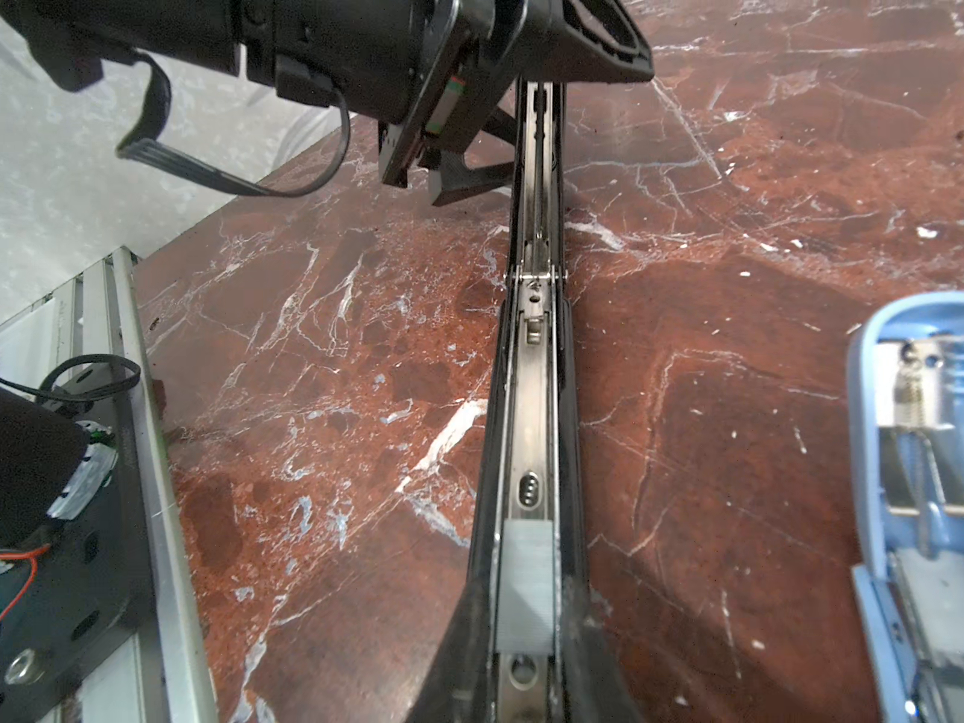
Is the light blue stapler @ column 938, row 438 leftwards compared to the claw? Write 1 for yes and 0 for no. 0
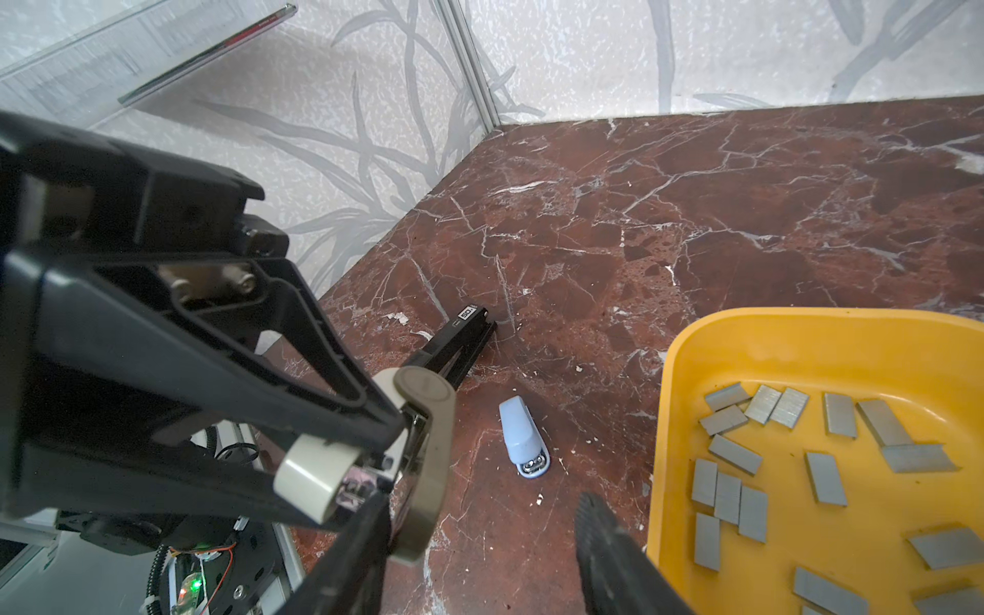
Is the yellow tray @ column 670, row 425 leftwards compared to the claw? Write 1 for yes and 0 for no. 0
